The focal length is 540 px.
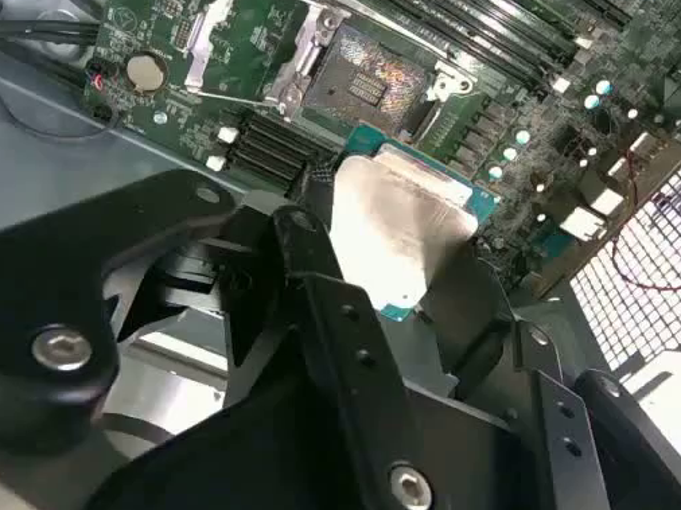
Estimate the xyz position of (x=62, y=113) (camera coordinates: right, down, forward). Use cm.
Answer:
(-15.8, -8.1, 30.7)

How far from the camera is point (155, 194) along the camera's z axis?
0.096 meters

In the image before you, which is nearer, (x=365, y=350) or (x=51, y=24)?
(x=365, y=350)

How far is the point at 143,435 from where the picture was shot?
36.4cm

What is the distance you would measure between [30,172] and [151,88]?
0.082m

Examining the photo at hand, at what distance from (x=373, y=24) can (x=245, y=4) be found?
0.222ft

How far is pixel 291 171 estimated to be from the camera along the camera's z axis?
1.095ft

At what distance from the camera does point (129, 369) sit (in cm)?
39.2

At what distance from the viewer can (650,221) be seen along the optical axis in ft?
0.937

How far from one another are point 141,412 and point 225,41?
0.252 metres

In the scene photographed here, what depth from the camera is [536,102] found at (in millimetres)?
301

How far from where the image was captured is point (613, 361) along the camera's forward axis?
27.2cm

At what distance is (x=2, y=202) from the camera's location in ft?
0.767

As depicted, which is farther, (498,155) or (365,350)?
(498,155)

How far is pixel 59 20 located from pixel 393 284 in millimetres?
272

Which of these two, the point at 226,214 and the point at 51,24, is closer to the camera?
the point at 226,214

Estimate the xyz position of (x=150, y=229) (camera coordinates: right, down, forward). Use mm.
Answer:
(-31, -4, 87)
